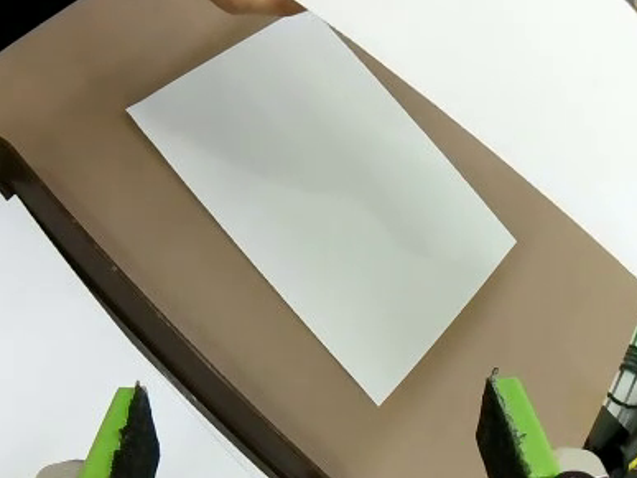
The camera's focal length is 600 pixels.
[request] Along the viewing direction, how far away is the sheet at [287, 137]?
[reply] Somewhere near 18.9 inches.
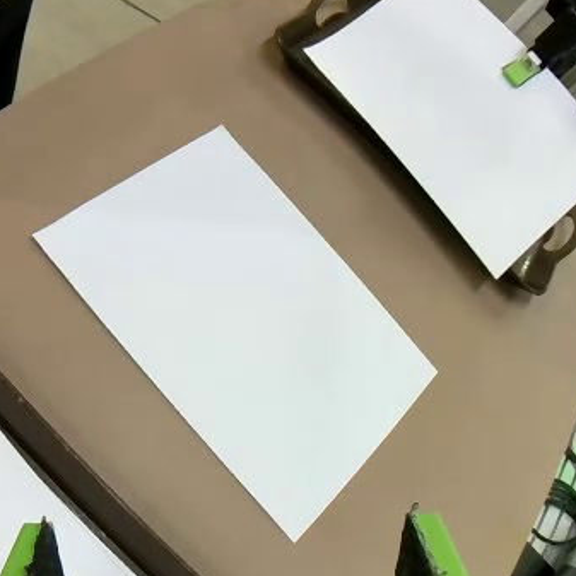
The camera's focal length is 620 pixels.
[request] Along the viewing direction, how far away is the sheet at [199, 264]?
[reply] Somewhere near 18.9 inches.
